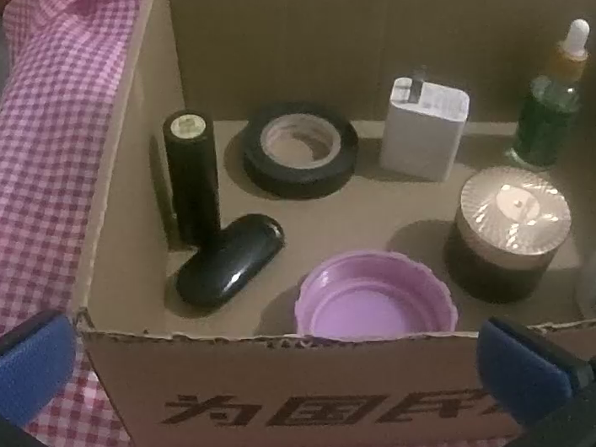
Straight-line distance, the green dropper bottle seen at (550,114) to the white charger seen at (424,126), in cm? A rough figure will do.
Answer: That's roughly 8 cm.
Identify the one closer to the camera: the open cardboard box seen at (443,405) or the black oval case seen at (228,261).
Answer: The open cardboard box, I think.
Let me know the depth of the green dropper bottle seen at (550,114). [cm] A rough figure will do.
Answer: Close to 34 cm.
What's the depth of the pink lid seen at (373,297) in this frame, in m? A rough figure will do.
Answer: 0.30 m, roughly.
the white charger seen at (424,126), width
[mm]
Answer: I'd put it at 42 mm.
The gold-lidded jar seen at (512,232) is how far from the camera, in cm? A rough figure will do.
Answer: The depth is 28 cm.
